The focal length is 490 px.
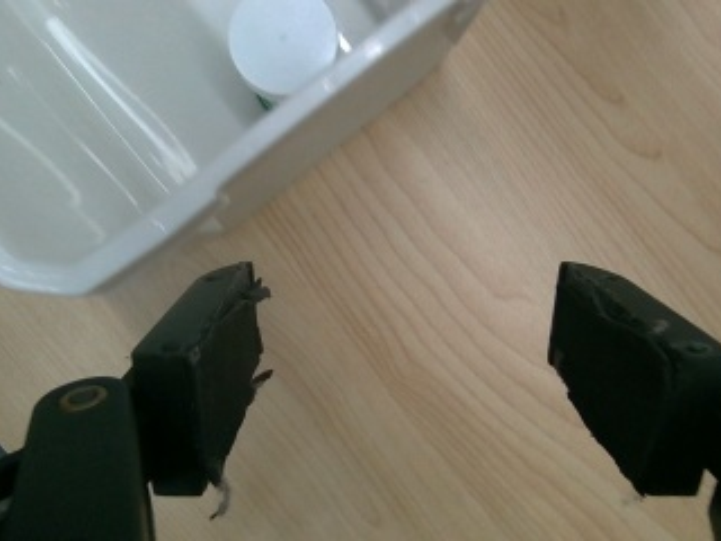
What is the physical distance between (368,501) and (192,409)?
0.210m

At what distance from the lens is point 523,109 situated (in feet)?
0.778

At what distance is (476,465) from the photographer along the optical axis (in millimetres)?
252

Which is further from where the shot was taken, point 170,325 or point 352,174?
point 352,174

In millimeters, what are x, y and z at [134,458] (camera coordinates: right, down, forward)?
(-26, 22, 56)

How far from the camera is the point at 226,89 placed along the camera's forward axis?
231 millimetres

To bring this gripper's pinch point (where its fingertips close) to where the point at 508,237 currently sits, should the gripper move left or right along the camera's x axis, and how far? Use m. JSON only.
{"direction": "right", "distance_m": 0.063}

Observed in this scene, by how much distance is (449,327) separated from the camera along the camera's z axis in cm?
24.5

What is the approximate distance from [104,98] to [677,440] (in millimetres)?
254

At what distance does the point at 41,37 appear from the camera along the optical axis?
0.227 metres

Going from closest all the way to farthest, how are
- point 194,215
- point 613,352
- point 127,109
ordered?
point 613,352 → point 194,215 → point 127,109

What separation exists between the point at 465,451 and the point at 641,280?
0.125 meters

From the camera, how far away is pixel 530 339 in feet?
0.810

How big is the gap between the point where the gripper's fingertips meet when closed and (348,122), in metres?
0.115

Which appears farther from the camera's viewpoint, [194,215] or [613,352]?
[194,215]

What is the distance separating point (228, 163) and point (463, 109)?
158mm

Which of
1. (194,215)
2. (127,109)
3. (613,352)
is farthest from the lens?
(127,109)

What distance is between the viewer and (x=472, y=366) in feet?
0.812

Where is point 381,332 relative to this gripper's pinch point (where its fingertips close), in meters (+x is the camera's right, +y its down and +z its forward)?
(0.001, 0.024, 0.133)

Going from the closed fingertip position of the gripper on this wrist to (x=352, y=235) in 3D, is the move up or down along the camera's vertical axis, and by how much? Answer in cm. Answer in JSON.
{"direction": "up", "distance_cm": 2.4}

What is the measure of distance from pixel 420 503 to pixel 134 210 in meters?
0.205

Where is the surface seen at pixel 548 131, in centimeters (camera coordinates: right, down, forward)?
(9.2, -6.8, 23.8)

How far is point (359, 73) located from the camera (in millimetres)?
111

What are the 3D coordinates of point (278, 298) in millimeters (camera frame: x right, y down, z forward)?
(-40, 14, 242)

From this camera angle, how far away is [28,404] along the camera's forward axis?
9.59 inches

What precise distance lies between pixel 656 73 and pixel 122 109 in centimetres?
25.9

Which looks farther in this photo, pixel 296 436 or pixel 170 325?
pixel 296 436
